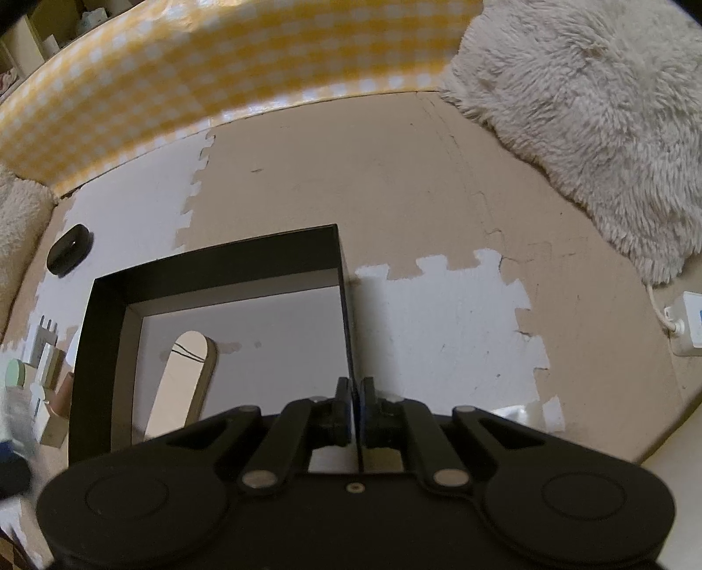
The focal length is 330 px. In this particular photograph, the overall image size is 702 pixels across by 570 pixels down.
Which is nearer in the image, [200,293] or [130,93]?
[200,293]

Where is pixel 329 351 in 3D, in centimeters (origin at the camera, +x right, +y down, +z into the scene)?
(-2.0, 3.3, 22.3)

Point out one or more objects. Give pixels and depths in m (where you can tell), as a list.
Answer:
- fluffy cushion (592, 109): 0.181 m
- white socket (688, 323)
- black box (342, 272)
- wooden stick (184, 386): 0.205 m
- yellow checked wall (220, 74): 0.309 m

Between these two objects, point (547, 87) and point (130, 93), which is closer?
point (547, 87)

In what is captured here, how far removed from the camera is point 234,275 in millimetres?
221

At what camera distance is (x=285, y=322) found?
0.24 metres

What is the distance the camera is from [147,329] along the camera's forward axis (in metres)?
0.25

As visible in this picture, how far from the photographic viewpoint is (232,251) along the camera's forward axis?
19.9 centimetres

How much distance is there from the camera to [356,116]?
0.35 metres

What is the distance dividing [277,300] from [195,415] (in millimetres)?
107

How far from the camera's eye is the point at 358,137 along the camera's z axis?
13.02 inches

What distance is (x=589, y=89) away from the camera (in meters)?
0.17

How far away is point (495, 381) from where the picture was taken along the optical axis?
0.671ft

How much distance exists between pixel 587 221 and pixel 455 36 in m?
0.28

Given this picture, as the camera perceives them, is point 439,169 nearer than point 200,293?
No

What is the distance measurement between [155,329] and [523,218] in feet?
1.12

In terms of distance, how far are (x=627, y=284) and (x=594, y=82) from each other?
0.18 metres

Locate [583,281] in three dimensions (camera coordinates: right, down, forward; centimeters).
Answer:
(19.0, -1.8, 22.9)
